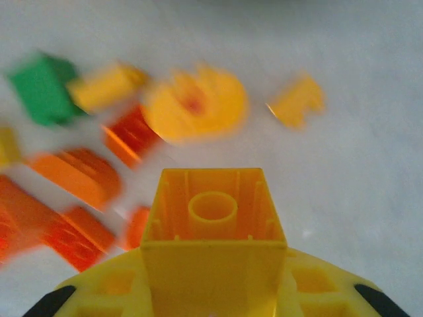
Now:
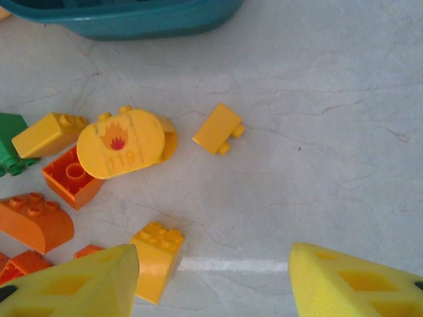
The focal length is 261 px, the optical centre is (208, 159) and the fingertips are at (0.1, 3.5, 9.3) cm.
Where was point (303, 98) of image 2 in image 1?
[389, 78]
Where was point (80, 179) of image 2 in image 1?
[140, 138]
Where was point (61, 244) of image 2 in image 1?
[113, 202]
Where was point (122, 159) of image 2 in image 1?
[197, 122]
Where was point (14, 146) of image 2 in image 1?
[75, 97]
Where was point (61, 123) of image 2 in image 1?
[130, 77]
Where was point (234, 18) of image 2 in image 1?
out of view
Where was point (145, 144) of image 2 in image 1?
[223, 107]
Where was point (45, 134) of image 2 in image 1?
[112, 87]
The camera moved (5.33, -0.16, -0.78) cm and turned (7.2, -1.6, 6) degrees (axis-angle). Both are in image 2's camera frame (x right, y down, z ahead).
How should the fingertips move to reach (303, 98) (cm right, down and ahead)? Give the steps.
Match in image 1: (389, 78)
Lens distortion: small
Corrected for the turn = (389, 78) rotated by (-7.2, 1.6, -6) degrees = (386, 93)
Parallax in x = 386 - 303 = 83 px
Pixels from centre = 386 - 208 = 178 px
Depth = (focal length × move right - pixels from centre × move ahead) / parallax = (261 × 5.33 - 178 × (-0.78)) / 83 = (1391.13 - (-138.84)) / 83 = 1529.97 / 83 = 18.4 cm
Right of the camera = (x - centre x) × depth / focal length = (303 - 208) × 18.4 / 261 = 6.7 cm
Down from the camera = (y - centre y) × depth / focal length = (98 - 159) × 18.4 / 261 = -4.3 cm
Offset = (right, down, depth) - fingertips = (6.7, -4.3, 18.4) - (0.1, 3.5, 9.3) = (6.6, -7.8, 9.1) cm
If I closed now, would that point be between the fingertips? no
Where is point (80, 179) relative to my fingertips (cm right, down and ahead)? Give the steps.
Match in image 1: (140, 138)
Lens distortion: small
Corrected for the turn = (140, 138) rotated by (-7.2, 1.6, -6) degrees = (148, 178)
Parallax in x = 148 - 80 = 68 px
Pixels from centre = 148 - 208 = -60 px
Depth = (focal length × move right - pixels from centre × move ahead) / parallax = (261 × 5.33 - (-60) × (-0.78)) / 68 = (1391.13 - 46.8) / 68 = 1344.33 / 68 = 19.8 cm
Right of the camera = (x - centre x) × depth / focal length = (80 - 208) × 19.8 / 261 = -9.7 cm
Down from the camera = (y - centre y) × depth / focal length = (179 - 159) × 19.8 / 261 = 1.5 cm
Offset = (right, down, depth) - fingertips = (-9.7, 1.5, 19.8) - (0.1, 3.5, 9.3) = (-9.8, -2.0, 10.5) cm
If I closed now, would that point be between the fingertips? no
